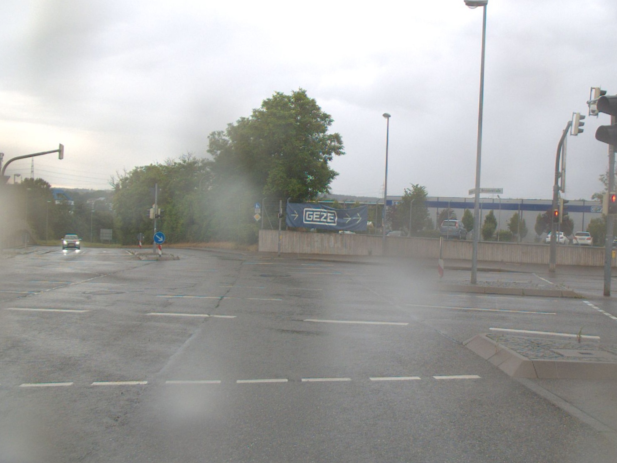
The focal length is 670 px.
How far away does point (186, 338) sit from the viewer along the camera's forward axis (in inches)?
379

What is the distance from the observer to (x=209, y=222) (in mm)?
70522

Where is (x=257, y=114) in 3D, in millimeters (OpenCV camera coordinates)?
(-3733, -8189, 49599)

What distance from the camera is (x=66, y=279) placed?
70.3 ft

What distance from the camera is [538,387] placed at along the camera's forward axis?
6.81m

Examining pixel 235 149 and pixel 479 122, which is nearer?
pixel 479 122

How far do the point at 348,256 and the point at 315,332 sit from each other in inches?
1150

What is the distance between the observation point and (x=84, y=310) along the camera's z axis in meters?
13.3

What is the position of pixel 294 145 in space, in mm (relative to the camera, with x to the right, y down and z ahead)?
(-982, -5743, 47034)

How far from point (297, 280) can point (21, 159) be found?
27414mm

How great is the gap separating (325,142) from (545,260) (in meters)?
20.9

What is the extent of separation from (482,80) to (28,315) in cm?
1378

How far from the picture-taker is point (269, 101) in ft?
162

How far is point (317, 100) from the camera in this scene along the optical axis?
165 feet

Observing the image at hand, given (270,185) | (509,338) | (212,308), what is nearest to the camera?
(509,338)

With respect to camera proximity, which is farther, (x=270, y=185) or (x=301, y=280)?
(x=270, y=185)

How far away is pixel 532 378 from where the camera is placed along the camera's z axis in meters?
7.04

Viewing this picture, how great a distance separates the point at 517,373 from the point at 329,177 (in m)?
42.2

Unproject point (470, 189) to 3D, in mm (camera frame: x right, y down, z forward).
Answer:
(4994, -1239, 20630)

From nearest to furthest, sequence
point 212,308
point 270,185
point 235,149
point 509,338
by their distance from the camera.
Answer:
point 509,338
point 212,308
point 270,185
point 235,149

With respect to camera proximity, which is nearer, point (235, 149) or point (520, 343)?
point (520, 343)

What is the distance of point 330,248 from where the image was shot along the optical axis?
42571 millimetres

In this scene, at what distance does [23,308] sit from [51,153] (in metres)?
30.7
